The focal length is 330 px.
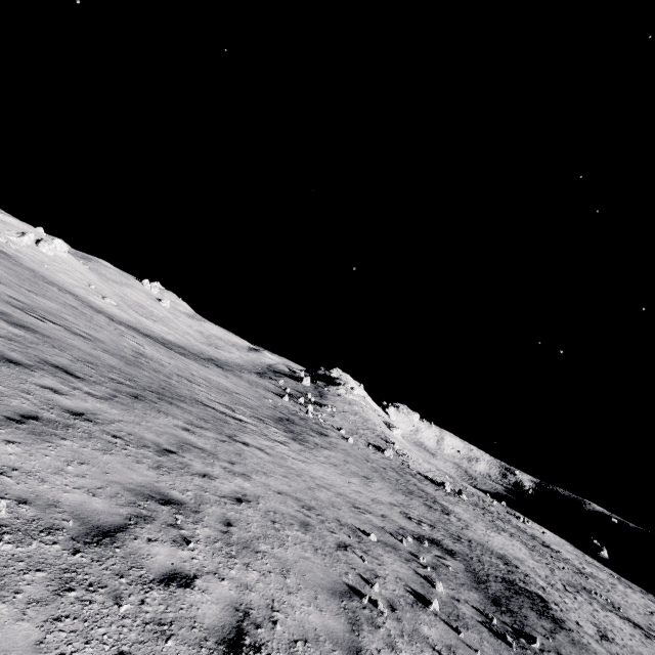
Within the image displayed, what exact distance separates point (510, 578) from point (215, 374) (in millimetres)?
33813

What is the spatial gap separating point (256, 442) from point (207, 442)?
479cm

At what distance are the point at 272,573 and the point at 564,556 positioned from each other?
62.5m

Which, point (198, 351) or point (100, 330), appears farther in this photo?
point (198, 351)

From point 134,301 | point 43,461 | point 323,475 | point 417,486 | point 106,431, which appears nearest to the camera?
point 43,461

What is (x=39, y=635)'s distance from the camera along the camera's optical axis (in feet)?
8.95

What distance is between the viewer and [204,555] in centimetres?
515

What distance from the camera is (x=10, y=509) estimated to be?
3.77 metres

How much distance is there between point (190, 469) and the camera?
8109 mm

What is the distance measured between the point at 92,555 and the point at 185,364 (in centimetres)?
2748

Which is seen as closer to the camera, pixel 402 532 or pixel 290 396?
pixel 402 532

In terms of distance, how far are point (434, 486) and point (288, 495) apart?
47.8 meters

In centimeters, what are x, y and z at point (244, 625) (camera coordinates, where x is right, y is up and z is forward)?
(-108, -385, 422)

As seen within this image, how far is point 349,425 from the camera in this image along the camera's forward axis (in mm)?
71500

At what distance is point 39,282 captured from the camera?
74.9ft

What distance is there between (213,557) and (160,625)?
1787 millimetres

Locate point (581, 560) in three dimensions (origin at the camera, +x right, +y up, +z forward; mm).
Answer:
(43002, -39368, 55375)

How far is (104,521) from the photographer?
4.53 meters

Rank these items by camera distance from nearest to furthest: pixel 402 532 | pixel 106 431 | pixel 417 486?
1. pixel 106 431
2. pixel 402 532
3. pixel 417 486

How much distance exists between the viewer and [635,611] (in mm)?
33281

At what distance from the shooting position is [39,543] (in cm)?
356

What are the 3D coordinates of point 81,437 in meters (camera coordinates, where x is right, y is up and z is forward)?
(-4.76, -2.13, 6.34)

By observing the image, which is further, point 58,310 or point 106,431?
point 58,310
